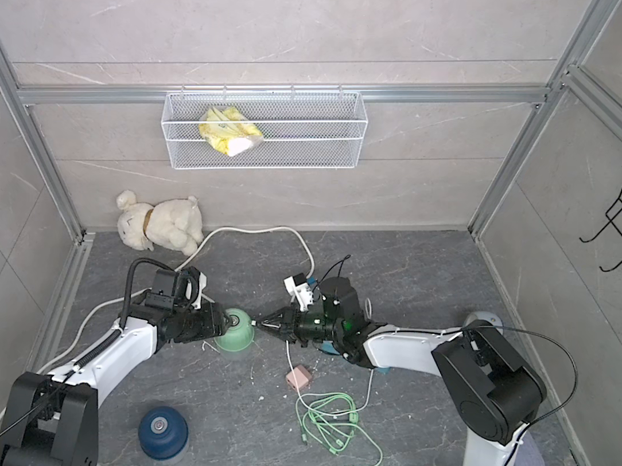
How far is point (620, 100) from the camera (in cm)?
78.3
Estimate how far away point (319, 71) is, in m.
0.91
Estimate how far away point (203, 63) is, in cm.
90.1
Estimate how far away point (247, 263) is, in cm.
115.3
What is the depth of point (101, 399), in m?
0.50
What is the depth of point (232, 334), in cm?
89.3
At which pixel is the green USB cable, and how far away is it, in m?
(330, 418), 0.880 m
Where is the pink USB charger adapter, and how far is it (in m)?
(299, 377), 0.915 m
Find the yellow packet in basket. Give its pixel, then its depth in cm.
(226, 128), 87.0 cm
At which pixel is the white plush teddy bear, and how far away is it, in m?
(171, 223), 1.110 m
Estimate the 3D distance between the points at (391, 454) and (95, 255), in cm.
90.7
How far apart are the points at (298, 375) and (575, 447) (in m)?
0.61
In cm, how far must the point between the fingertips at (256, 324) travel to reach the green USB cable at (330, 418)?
25.0
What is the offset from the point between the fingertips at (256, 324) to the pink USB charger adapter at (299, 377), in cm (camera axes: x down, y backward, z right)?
11.9, -2.5, 9.4
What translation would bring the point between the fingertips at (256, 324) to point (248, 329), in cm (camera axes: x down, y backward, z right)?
1.2, -0.4, -1.8
